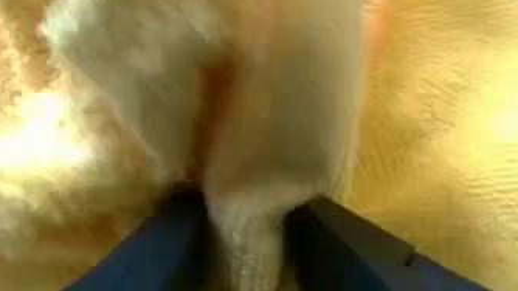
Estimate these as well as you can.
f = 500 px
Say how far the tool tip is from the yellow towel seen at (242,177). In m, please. I'd put it at 0.019 m.
